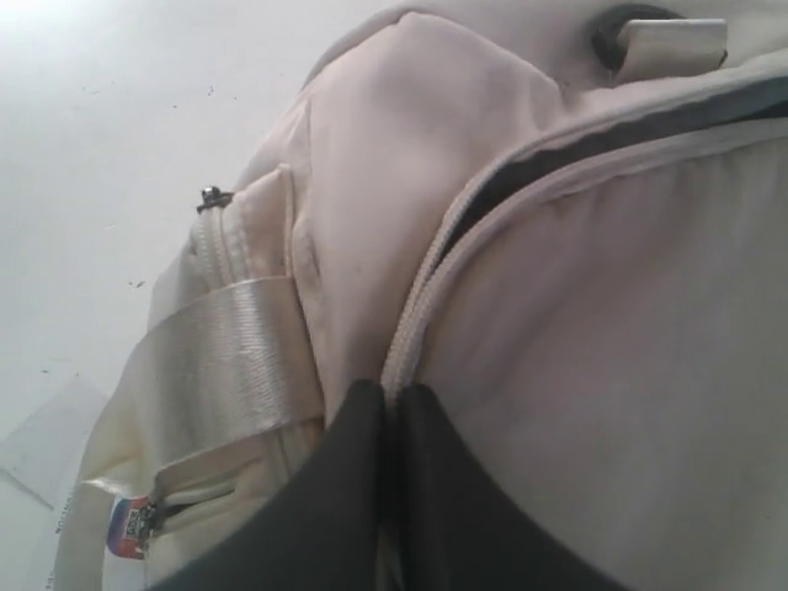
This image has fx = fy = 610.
What's the distance from the claw tips to the zipper slider at (214,197) in inches? Roughly is fine. Digits only.
3
